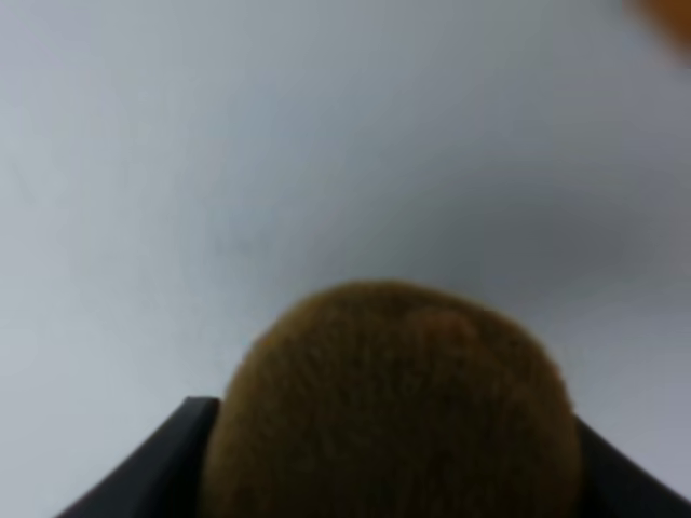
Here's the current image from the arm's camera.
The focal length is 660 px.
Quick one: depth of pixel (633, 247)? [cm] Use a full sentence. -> Relative to the camera, pixel (633, 247) sits at a depth of 16.1 centimetres.
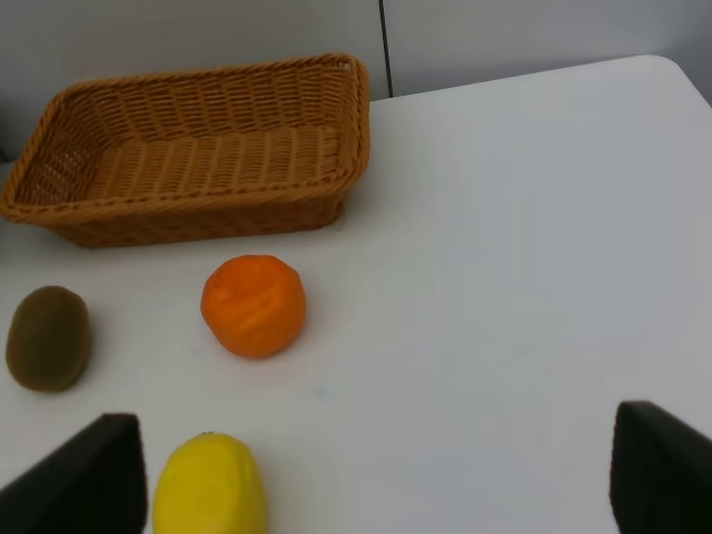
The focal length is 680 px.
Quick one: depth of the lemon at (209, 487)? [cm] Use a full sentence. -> Relative to the camera, the lemon at (209, 487) sits at a depth of 34.9 centimetres.
